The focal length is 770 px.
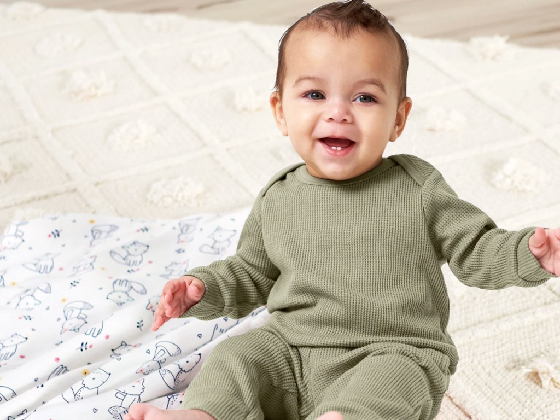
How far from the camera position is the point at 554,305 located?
1334mm

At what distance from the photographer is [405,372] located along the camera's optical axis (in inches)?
35.1

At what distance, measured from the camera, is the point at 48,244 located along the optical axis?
56.5 inches

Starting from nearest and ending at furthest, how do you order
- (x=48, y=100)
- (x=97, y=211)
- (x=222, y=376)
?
(x=222, y=376) < (x=97, y=211) < (x=48, y=100)

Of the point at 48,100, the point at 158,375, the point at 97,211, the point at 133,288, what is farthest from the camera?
the point at 48,100

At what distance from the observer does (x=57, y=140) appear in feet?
6.37

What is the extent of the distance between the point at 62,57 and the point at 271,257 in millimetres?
1525

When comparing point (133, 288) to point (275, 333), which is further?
point (133, 288)

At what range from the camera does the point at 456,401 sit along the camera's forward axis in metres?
1.17

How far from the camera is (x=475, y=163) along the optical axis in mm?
1771

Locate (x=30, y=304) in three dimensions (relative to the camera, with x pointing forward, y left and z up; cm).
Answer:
(128, 42, -16)

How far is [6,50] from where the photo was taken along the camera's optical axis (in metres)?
2.36

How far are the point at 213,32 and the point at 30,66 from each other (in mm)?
563

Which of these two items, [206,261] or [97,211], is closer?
[206,261]

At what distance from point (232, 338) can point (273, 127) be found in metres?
1.05

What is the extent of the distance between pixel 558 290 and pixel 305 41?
0.73 meters

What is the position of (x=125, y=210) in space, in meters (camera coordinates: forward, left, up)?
(1.68, 0.34, 0.00)

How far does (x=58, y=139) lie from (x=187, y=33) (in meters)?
0.67

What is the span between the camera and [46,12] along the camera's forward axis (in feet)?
8.51

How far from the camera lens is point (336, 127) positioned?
35.9 inches

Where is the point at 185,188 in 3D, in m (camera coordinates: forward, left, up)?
(1.72, 0.21, 0.05)

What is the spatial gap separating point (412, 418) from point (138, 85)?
152cm
